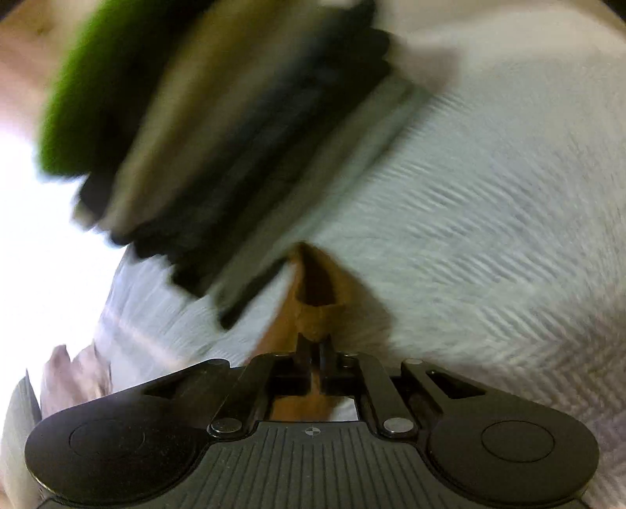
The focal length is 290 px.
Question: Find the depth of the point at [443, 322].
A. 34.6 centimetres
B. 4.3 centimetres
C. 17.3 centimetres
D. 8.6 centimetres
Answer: C.

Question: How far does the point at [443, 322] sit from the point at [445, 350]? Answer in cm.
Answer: 1.9 centimetres

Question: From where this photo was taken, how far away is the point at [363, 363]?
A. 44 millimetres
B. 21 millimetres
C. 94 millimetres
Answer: C.

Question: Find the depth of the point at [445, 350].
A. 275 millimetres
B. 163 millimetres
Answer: B.

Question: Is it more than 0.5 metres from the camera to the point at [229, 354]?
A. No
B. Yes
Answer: A.

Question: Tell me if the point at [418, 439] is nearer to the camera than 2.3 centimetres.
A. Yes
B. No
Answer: B.

